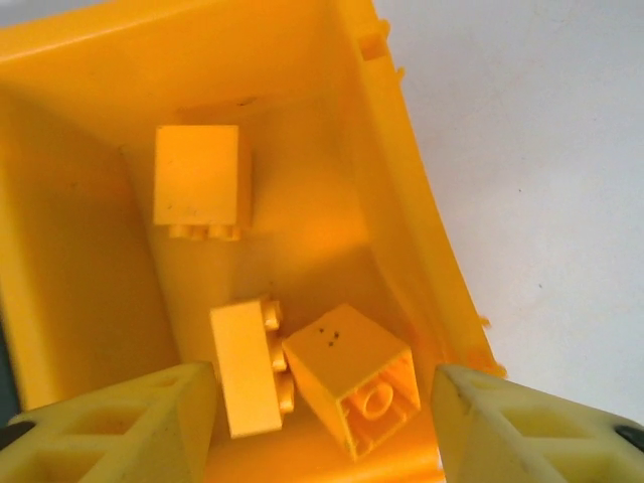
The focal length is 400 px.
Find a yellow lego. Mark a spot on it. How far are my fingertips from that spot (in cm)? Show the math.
Where the fingertips would meet: pixel (325, 382), depth ≈ 9.4 cm
Yellow lego: pixel (258, 387), depth ≈ 14.5 cm
Forward = object depth − fingertip depth = 14.5 − 9.4 = 5.1 cm
Right of the fingertips ≈ -2.4 cm
Down from the fingertips ≈ 2.0 cm
Total distance = √(forward² + right² + down²) = √(5.1² + (-2.4)² + 2.0²) = 6.0 cm
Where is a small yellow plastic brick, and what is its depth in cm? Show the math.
Position in the image: (352, 369)
Edge pixels: (316, 321), (398, 428)
Span in the image = √((398 − 316)² + (428 − 321)²) = 135 px
Physical span ≈ 4.8 cm
Distance from the camera = focal length × physical span ÷ span in the image = 400 × 4.8 ÷ 135 = 14.2 cm
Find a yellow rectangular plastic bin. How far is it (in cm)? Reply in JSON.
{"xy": [111, 299], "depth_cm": 13.8}
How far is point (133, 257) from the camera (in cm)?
16.1
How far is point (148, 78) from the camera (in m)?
0.135
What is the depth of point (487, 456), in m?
0.066
